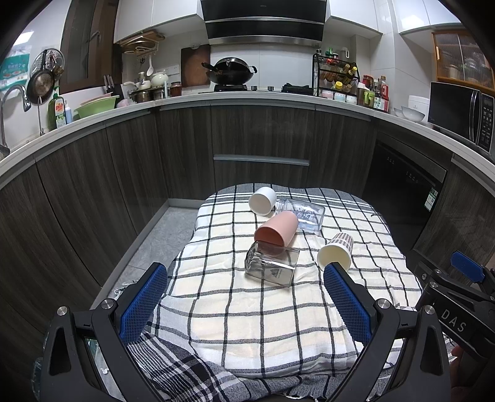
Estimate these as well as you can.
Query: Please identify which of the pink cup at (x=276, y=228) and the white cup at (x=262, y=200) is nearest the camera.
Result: The pink cup.
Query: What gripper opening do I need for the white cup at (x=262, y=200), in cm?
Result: Around 6.7 cm.
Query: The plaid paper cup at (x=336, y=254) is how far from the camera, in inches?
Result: Around 13.4 in.
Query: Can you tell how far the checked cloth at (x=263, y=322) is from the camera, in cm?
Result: Around 27.9 cm.
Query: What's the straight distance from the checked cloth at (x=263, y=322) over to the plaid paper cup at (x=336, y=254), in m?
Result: Around 0.190 m.
